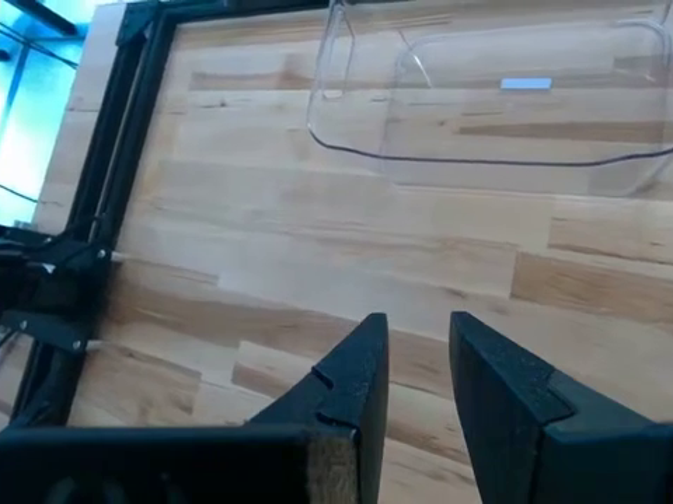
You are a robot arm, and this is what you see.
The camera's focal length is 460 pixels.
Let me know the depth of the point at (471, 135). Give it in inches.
approx. 15.3 inches
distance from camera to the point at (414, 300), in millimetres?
approx. 385 millimetres
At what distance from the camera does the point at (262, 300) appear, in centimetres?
approx. 46.1 centimetres
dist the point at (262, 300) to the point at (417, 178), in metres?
approx. 0.193 metres
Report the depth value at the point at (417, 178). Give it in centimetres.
approx. 40.5 centimetres
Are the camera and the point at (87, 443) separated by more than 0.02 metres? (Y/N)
Y
